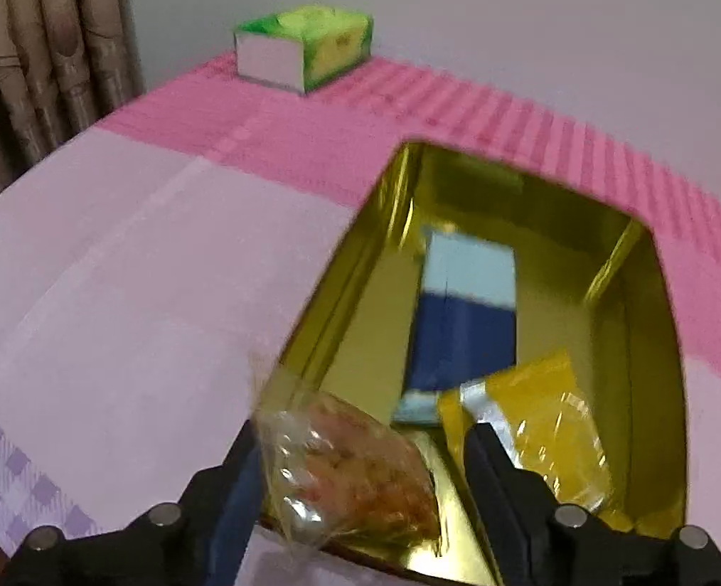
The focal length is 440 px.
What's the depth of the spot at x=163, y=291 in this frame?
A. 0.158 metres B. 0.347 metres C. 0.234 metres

C. 0.234 metres

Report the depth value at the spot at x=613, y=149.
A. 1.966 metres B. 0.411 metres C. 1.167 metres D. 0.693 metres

B. 0.411 metres

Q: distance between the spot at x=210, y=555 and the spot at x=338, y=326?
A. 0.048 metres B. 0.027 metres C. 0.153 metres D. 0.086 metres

C. 0.153 metres

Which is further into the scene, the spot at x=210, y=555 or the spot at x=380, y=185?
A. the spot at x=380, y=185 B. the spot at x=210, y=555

A. the spot at x=380, y=185

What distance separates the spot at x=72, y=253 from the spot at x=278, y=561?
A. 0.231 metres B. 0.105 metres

A. 0.231 metres

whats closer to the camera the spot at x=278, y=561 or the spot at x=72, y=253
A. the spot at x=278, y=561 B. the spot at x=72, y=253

A. the spot at x=278, y=561

